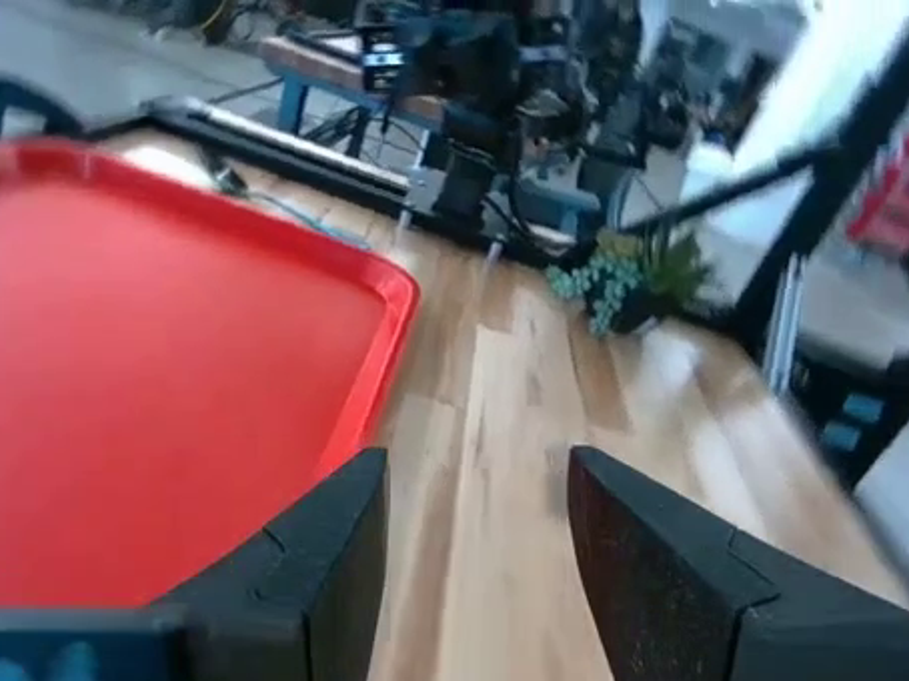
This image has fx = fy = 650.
Along where the gripper points, the separation between its tips and the tray seen at (91, 359) is 10 in.
The lateral move that lines the hand up with the tray seen at (91, 359) is 8 in to the left.
